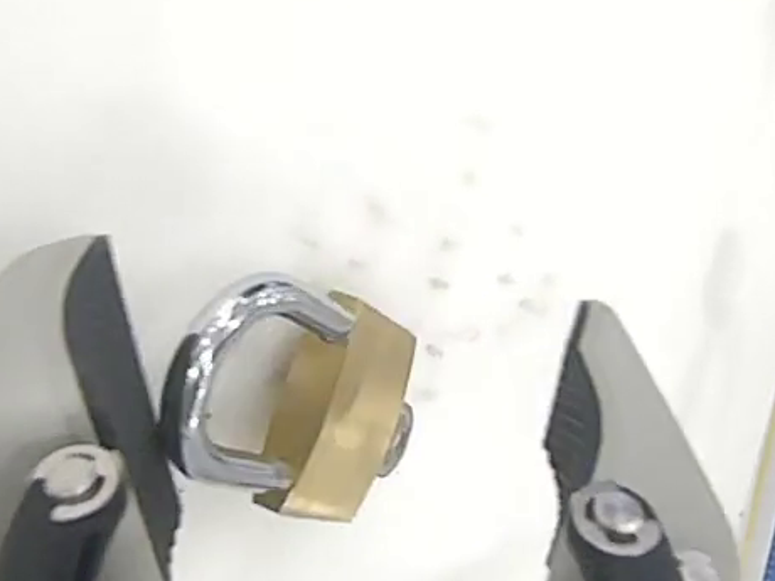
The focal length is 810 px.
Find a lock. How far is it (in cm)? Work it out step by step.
Location: (337, 426)
Edge pixels: (254, 492), (334, 293)
Apparent size = √((334 − 254)² + (492 − 293)²) = 214 px
Actual size ≈ 4.1 cm
Depth = focal length × actual size / apparent size = 810 × 4.1 / 214 = 15.5 cm
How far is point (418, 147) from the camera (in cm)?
18.5
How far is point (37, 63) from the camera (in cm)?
11.7
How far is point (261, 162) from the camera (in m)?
0.152
